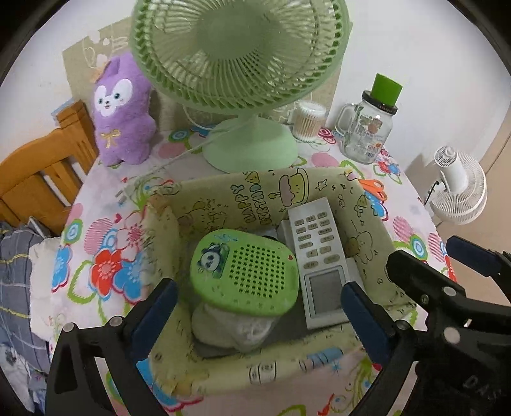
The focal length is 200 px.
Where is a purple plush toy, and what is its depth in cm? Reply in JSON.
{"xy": [122, 112], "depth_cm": 23.2}
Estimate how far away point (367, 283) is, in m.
0.167
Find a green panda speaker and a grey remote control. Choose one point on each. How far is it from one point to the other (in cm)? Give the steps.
Green panda speaker: at (244, 272), depth ≈ 15.6 cm
Grey remote control: at (319, 256), depth ≈ 17.0 cm
Offset in the image plane ≈ 6.8 cm
Depth offset = 17.0 - 15.6 = 1.4 cm
Total distance = sqrt(offset in the image plane^2 + depth offset^2) = sqrt(6.8^2 + 1.4^2) = 6.9 cm
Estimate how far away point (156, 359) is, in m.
0.085
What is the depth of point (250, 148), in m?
0.314
